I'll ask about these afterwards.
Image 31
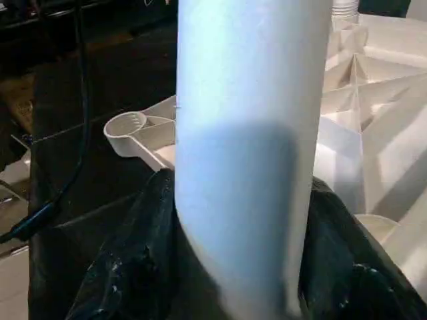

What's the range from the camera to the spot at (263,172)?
67 mm

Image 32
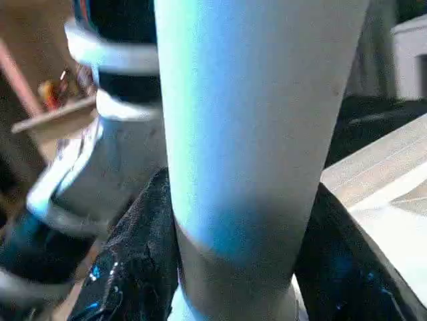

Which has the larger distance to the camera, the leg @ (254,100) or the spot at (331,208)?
the spot at (331,208)

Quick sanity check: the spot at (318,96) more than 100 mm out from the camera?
no

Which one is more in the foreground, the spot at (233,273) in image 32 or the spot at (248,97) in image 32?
the spot at (248,97) in image 32

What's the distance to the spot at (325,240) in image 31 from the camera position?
69 mm

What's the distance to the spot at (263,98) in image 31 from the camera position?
62 mm

